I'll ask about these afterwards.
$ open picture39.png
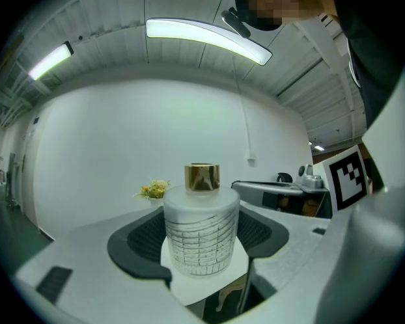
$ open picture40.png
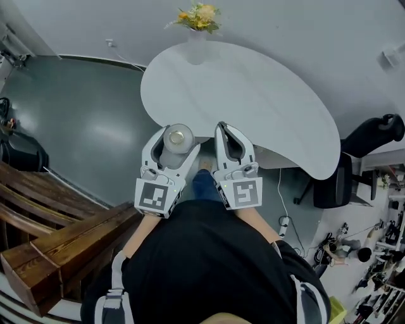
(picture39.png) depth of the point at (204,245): 6.2 centimeters
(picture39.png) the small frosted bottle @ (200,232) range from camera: 6.1 centimeters
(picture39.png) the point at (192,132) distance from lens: 83.2 centimeters
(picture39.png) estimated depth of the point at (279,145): 108.3 centimeters
